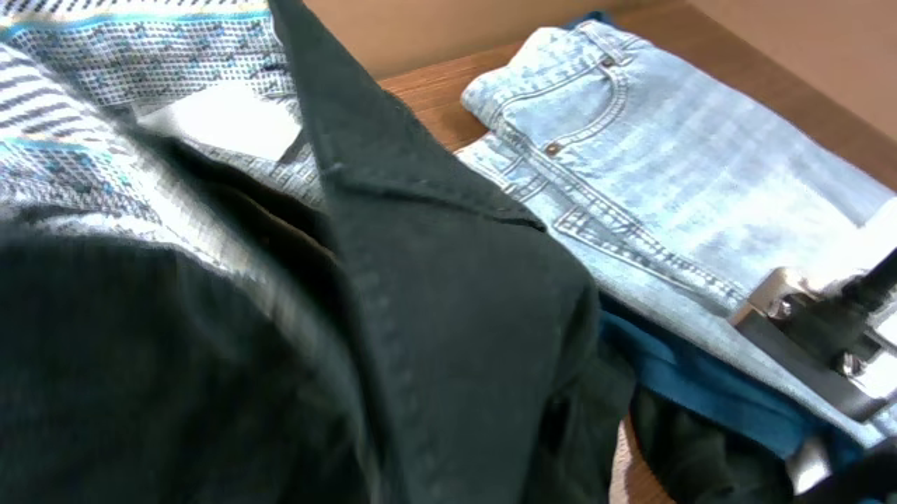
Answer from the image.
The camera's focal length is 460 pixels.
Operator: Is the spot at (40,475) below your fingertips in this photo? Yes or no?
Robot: Yes.
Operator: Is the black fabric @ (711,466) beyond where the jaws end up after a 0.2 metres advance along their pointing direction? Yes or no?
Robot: No.
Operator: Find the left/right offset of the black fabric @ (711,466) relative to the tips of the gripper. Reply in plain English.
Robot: Measured left/right from the fingertips, the black fabric @ (711,466) sits 0.130 metres to the right.
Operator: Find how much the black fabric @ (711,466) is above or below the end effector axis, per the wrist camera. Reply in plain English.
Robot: In the gripper's own frame, the black fabric @ (711,466)'s up/down displacement from the approach line is 0.119 metres down.
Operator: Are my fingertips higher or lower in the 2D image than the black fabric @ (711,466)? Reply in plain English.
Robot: In the 2D image, the fingertips appear higher than the black fabric @ (711,466).
